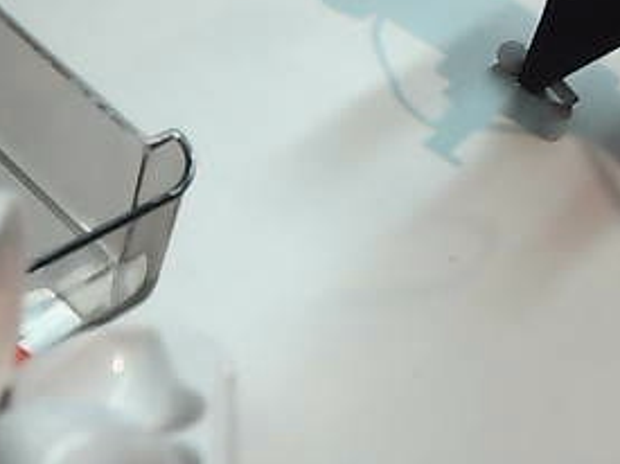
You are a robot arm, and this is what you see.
### Which one is more distant from the lens: pixel (222, 212) or pixel (481, 66)?
pixel (481, 66)

### Can you tell how far pixel (129, 127) is from the camera, in millimetres? Digits only.
241

### How far off is pixel (136, 88) from whoever took this picture, in millimetres? Digits only.
403

### Distance of pixel (222, 212) relative to pixel (481, 66), in millimetres? Digits only.
171

### Say how far pixel (129, 127) is from pixel (136, 88). (in millimetres) Digits only.
168

### What distance separates pixel (197, 116) from the camera, in millimetres? Digits only.
401

### What's the length of the vector from pixel (483, 348) to pixel (434, 395), in millimetres? Digits only.
31

